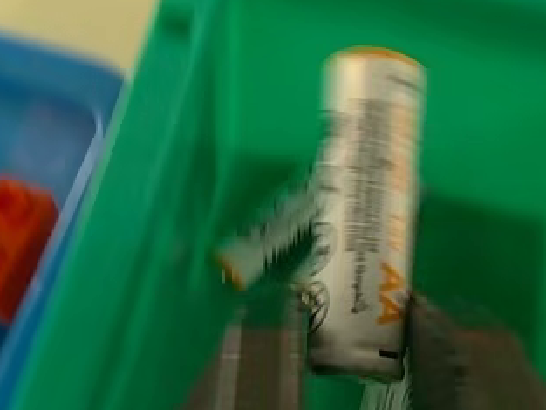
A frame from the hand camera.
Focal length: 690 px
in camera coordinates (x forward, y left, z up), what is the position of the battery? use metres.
[0.105, -0.018, 0.012]
